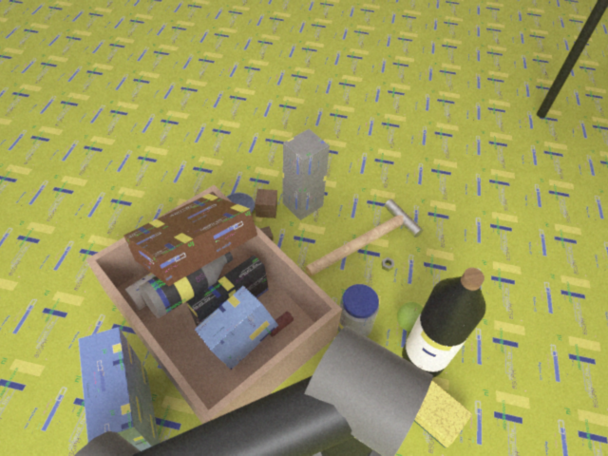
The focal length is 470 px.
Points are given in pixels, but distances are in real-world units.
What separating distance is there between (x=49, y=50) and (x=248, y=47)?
0.630 meters

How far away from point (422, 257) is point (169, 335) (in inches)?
22.78

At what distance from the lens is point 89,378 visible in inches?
27.60

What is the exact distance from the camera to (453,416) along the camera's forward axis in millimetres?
843

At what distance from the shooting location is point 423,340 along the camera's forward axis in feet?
2.711

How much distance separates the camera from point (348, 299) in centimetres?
89.6

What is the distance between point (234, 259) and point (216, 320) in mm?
210

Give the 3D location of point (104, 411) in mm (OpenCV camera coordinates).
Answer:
(-284, 261, 674)

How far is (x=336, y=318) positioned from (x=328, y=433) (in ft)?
1.191

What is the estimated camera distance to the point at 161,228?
2.975 ft

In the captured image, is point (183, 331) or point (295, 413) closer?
point (295, 413)

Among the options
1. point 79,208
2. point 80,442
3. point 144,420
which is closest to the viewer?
point 144,420

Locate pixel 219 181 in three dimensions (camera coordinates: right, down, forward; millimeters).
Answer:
(-214, -117, 1209)

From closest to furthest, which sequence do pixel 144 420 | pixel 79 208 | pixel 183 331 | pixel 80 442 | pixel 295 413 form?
pixel 295 413, pixel 144 420, pixel 80 442, pixel 183 331, pixel 79 208

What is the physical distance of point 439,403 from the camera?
0.856m

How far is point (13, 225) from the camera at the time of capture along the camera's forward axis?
1103mm

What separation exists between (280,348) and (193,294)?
0.671 feet

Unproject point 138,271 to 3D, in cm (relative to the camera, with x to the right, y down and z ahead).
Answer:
(-35.9, 9.3, 102.7)

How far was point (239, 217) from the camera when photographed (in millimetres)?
887

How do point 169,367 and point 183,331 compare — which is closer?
point 169,367

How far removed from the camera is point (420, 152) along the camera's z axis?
4.272ft

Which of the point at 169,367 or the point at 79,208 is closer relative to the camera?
the point at 169,367

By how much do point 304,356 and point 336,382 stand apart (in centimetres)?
37.9
